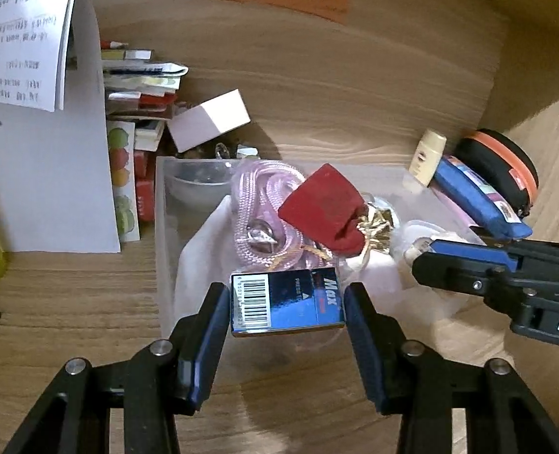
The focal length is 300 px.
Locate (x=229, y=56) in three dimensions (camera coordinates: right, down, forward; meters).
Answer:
(-0.055, -0.181, 0.284)

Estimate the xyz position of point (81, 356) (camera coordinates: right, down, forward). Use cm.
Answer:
(-13.6, 9.0, 16.0)

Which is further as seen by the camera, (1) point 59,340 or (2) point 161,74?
(2) point 161,74

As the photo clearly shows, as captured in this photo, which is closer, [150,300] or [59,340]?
[59,340]

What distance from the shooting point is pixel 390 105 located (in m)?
0.378

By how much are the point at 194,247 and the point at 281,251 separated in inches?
2.00

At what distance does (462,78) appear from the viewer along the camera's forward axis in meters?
0.373

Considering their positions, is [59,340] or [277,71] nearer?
[59,340]

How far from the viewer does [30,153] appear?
164 mm

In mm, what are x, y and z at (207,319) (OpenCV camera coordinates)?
(-24, 31, 95)

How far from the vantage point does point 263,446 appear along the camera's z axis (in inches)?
5.66

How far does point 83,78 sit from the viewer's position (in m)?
0.143

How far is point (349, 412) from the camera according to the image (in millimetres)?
169

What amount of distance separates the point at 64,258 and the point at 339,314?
0.236 meters

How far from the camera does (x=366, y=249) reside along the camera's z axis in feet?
0.626

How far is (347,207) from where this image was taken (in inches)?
8.00

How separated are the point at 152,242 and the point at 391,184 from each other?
252 mm

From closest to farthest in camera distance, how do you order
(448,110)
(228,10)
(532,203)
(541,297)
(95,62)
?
(541,297) < (95,62) < (228,10) < (532,203) < (448,110)

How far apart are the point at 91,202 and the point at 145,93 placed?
0.314 feet

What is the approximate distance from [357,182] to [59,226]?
287 millimetres

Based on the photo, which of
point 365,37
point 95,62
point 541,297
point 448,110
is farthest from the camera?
point 448,110

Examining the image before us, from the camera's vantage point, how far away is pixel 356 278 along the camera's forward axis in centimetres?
18.7

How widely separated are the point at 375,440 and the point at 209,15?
1.281 ft
